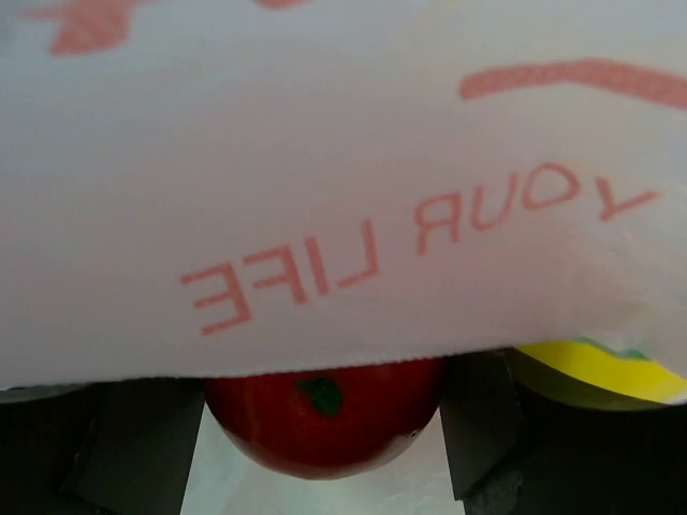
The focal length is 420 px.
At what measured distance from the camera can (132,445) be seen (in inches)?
1.78

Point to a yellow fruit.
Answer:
(612,380)

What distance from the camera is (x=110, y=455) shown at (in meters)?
0.042

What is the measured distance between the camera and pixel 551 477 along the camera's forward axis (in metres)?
0.029

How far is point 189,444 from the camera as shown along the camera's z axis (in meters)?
0.053

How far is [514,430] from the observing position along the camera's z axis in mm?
31

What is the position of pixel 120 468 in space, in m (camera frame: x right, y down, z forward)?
(-0.023, 0.021, 0.043)

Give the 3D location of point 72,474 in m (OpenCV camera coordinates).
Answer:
(-0.024, 0.018, 0.036)

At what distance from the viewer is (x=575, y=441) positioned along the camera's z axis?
3.1 centimetres

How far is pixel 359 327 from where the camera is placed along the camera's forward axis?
40mm

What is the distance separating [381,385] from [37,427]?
54 millimetres

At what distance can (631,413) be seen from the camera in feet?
0.108

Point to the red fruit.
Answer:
(323, 424)
